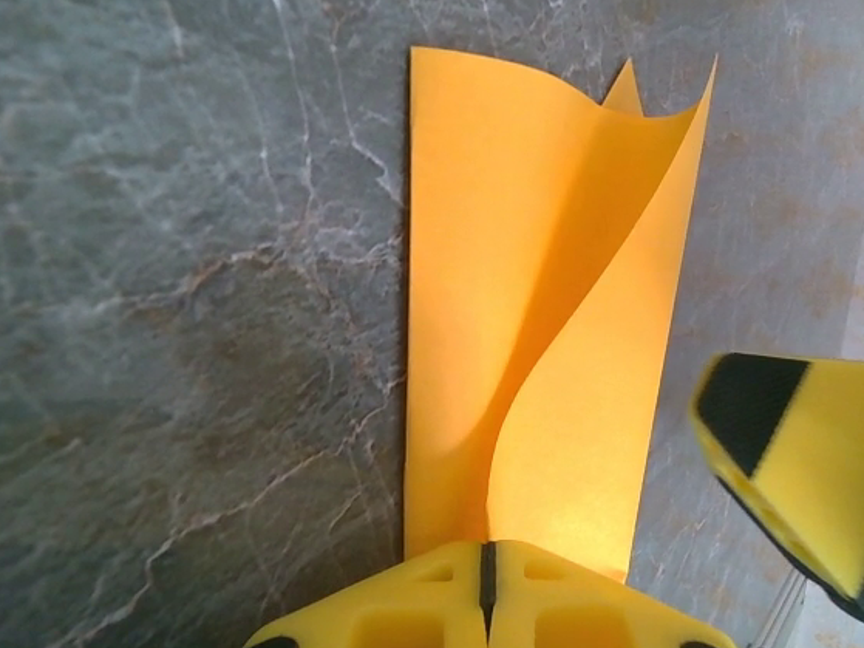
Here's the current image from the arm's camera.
how far in front of the tool tip is the paper @ column 549, row 316, along the approach
I need it in inches. Format: JSON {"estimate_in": 1.2}
To get the paper @ column 549, row 316 straight ahead of the gripper, up or down in its camera view? Format: JSON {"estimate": "up"}
Where does the paper @ column 549, row 316 sit laterally compared with the fingertips in inches? Format: JSON Positive means left. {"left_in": -0.4}
